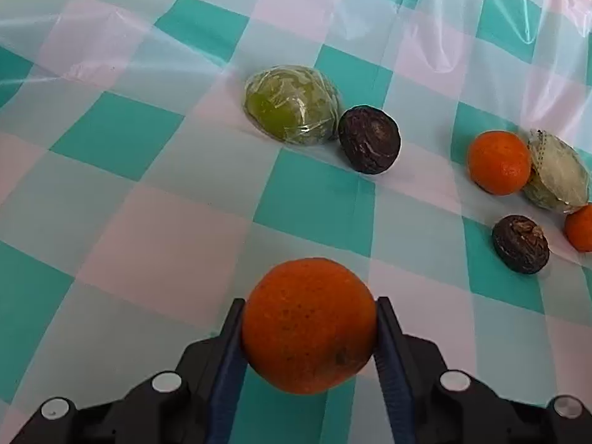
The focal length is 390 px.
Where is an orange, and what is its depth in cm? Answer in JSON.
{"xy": [309, 318], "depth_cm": 10.0}
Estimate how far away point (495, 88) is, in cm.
27.7
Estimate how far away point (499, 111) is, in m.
0.279
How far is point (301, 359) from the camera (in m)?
0.097
